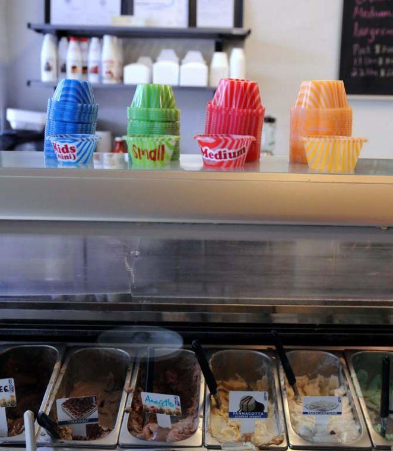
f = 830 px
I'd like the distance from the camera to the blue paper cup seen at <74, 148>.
It's about 1.5 m away.
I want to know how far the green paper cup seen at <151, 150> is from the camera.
The camera is 1.5 m from the green paper cup seen at <151, 150>.
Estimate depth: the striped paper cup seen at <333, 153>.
1.5 m, roughly.
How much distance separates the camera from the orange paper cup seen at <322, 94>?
1.6 m or so.
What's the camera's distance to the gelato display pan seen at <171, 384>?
Its depth is about 1.7 m.
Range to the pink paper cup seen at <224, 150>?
It's 1.5 m away.
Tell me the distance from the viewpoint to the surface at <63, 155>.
It's 1.5 m away.
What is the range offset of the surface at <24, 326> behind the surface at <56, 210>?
0.3 m, approximately.
